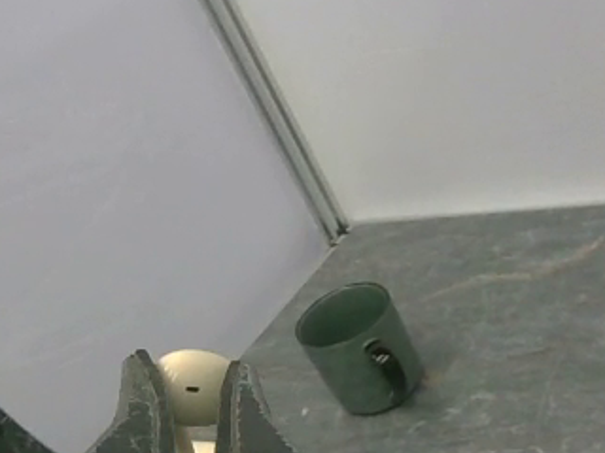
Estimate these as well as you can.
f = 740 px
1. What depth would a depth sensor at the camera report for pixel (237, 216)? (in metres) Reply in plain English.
It's 0.955 meters away.
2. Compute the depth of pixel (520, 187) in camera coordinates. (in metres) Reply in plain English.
That's 0.868 meters.
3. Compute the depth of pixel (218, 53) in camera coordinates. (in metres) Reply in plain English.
I'd say 0.948 meters.
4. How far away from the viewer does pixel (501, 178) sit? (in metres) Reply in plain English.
Estimated at 0.877 meters.
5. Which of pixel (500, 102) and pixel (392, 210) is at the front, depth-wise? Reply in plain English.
Pixel (500, 102) is the nearer one.
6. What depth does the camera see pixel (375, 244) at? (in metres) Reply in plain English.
0.940 meters, roughly.
